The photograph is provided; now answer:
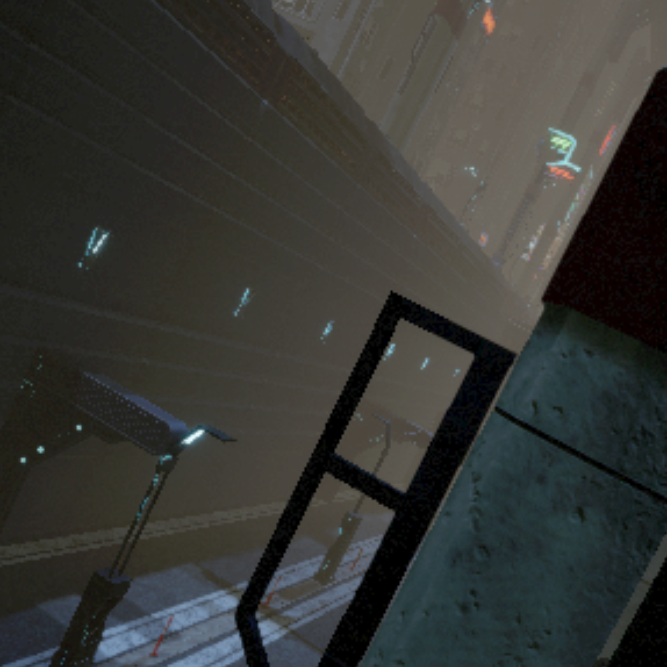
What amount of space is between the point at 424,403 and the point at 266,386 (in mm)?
17241

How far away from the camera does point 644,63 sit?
6452cm

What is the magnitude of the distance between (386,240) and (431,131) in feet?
80.9

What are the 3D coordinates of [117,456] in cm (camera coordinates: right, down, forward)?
(-546, 340, 2057)

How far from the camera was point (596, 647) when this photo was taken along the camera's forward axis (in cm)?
275

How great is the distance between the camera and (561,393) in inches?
117

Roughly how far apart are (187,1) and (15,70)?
4.55 m

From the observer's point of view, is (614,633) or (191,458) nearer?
(614,633)

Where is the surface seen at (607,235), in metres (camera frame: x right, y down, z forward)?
(1.13, -0.39, 2.96)

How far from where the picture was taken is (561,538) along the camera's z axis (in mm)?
2879

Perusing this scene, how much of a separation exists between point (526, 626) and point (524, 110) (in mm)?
64440

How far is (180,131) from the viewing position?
17418 millimetres

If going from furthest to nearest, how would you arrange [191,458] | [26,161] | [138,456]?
1. [191,458]
2. [138,456]
3. [26,161]

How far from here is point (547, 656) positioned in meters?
2.83

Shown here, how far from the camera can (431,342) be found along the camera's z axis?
122ft

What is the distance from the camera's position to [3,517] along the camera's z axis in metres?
16.6

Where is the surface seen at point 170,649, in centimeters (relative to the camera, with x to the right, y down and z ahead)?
(-348, 704, 1645)

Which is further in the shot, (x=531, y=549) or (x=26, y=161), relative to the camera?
(x=26, y=161)

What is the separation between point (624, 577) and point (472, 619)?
66cm

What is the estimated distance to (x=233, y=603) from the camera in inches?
783

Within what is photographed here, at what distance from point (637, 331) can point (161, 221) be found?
646 inches

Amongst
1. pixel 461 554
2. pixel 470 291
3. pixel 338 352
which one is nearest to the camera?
pixel 461 554

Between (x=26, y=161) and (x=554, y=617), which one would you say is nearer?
(x=554, y=617)
